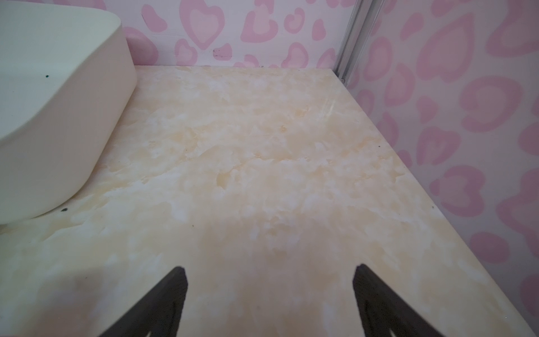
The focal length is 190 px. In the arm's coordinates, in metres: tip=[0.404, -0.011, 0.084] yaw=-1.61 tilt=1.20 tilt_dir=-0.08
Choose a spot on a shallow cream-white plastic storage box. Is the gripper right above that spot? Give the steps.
Shallow cream-white plastic storage box: pixel (68, 76)
Spot straight below the gripper: (258, 303)
Error right in the image ~ -0.167 m
Error up in the image ~ 0.129 m
Image right, in the arm's axes = (cos(yaw), sin(yaw)) = (cos(-1.61), sin(-1.61)) = (-0.039, -0.999)
Image up, in the arm's axes = (-sin(yaw), cos(yaw)) = (0.999, -0.039)
Move = error right * image right + error up * image up = -0.167 * (-0.039, -0.999) + 0.129 * (0.999, -0.039) = (0.135, 0.162) m
Goal = tip + move = (0.404, -0.011) + (0.135, 0.162) = (0.539, 0.151) m
Length of the move = sqrt(0.135**2 + 0.162**2) = 0.211 m
Lined up (within 0.02 m)? 0.211 >= 0.02, so no
